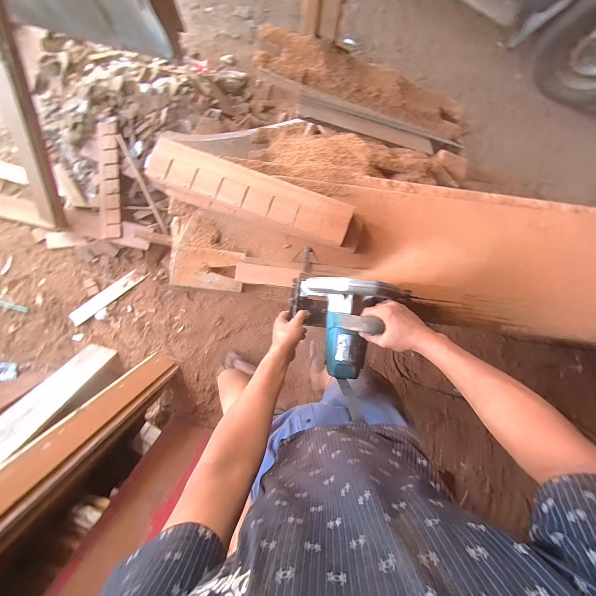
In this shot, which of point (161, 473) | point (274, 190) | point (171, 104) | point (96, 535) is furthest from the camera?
point (171, 104)

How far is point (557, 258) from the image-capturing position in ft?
2.497

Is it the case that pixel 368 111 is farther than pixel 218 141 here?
No

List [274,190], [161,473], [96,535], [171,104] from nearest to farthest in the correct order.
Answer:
[274,190] < [96,535] < [161,473] < [171,104]

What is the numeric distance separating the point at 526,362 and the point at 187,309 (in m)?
1.852

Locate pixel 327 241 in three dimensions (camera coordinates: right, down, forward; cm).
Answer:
(8.2, -15.6, 71.5)

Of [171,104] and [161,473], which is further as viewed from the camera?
[171,104]

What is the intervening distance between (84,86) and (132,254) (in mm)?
930

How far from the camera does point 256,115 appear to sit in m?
1.561

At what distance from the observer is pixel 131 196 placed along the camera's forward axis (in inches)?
51.16

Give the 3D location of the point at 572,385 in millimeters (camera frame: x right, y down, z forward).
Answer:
(1522, 482, 1443)

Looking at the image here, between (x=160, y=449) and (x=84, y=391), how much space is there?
16.70 inches

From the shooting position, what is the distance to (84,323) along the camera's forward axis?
1.344m

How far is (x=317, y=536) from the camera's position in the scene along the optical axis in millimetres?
241

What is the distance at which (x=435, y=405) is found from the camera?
4.572 ft

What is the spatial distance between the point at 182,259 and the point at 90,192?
1038 millimetres

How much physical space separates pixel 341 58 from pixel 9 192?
5.620 ft

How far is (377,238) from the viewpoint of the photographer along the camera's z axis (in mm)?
777

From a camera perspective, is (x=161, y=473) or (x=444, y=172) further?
(x=161, y=473)

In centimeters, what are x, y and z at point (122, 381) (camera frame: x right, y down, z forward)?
(-77.6, 36.7, 114.9)

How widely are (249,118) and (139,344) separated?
141.1cm

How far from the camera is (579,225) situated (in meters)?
0.793

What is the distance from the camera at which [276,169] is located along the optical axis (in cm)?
80.8
